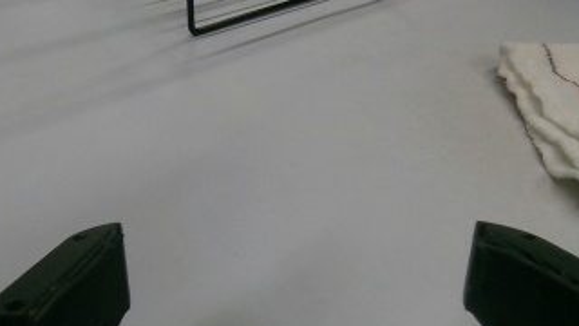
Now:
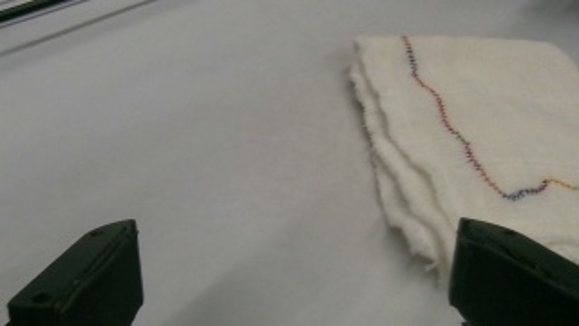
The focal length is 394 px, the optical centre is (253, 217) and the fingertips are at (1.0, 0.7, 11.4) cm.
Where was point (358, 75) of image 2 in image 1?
[508, 71]
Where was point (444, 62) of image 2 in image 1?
out of view
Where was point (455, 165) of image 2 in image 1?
out of view
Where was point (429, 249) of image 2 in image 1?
out of view
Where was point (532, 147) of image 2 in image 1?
out of view
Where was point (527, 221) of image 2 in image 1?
out of view
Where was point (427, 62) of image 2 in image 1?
[565, 63]
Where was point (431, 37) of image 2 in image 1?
[566, 44]
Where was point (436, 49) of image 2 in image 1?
[572, 53]
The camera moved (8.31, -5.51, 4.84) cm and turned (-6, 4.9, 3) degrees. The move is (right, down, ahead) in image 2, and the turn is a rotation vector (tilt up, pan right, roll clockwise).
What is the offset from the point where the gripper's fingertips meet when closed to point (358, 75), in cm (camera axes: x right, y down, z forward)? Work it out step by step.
Same point in image 1: (508, 71)
Lens distortion: small
Without the rotation = (508, 71) rotated by (6, -4.9, -3) degrees = (464, 18)
Shift in x = 464 − 358 = 106 px
Pixels from centre = 464 − 253 = 211 px
Depth = (focal length × move right − pixels from centre × move ahead) ÷ shift = (394 × 8.31 − 211 × 4.84) ÷ 106 = (3274.14 − 1021.24) ÷ 106 = 2252.9 ÷ 106 = 21.3 cm
Right of the camera = (x − centre x) × depth ÷ focal length = (358 − 253) × 21.3 ÷ 394 = 5.7 cm
Down from the camera = (y − centre y) × depth ÷ focal length = (75 − 217) × 21.3 ÷ 394 = -7.7 cm
From the fingertips = (right, down, depth) − fingertips = (5.7, -7.7, 21.3) − (1.0, 0.7, 11.4) = (4.7, -8.4, 9.9) cm
Between the fingers? no
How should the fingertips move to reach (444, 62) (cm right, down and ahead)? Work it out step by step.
Same point in image 1: out of view, so can't triangulate
Depth ≈ 21.7 cm
Right of the camera = (x − centre x) × depth ÷ focal length = (444 − 253) × 21.7 ÷ 394 = 10.5 cm
Down from the camera = (y − centre y) × depth ÷ focal length = (62 − 217) × 21.7 ÷ 394 = -8.5 cm
From the fingertips = (right, down, depth) − fingertips = (10.5, -8.5, 21.7) − (1.0, 0.7, 11.4) = (9.5, -9.2, 10.3) cm
Between the fingers? no
